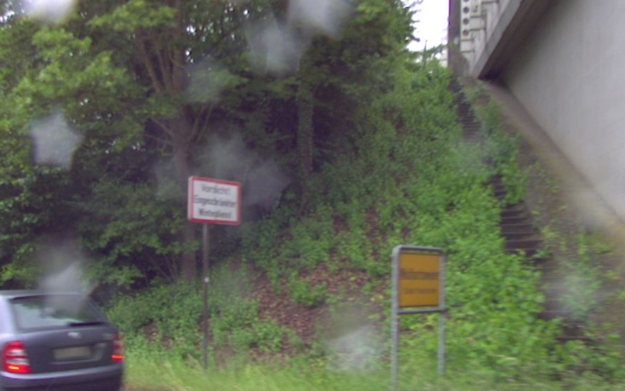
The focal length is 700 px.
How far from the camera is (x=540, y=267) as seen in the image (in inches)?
456

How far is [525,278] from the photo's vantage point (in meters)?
10.5

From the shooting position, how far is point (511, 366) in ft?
26.8

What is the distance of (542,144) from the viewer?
700 inches

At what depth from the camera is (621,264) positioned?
1114 centimetres

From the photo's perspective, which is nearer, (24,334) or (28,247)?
(24,334)

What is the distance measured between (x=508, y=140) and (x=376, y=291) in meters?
5.22

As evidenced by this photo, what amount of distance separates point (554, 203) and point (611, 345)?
530cm

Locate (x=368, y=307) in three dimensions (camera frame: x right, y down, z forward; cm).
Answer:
(93, 182, 1176)

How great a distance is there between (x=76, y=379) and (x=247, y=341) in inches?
232

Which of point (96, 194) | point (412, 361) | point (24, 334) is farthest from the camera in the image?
point (96, 194)

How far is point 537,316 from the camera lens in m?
9.37

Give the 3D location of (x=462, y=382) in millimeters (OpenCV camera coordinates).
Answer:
(1727, 2099, 8230)

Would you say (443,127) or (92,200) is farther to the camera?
(443,127)

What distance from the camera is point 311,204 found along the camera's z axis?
17250 mm

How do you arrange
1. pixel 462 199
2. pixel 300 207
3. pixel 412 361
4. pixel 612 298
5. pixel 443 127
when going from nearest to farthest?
pixel 412 361
pixel 612 298
pixel 462 199
pixel 300 207
pixel 443 127

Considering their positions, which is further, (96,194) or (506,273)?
(96,194)

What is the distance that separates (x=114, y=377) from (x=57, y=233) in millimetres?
10313

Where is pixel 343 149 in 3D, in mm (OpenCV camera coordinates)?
(890, -1314, 21843)

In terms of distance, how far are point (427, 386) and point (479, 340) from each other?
237cm

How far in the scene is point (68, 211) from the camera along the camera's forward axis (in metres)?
15.5

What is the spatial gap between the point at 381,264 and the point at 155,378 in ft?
24.7

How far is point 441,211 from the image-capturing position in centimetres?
1360
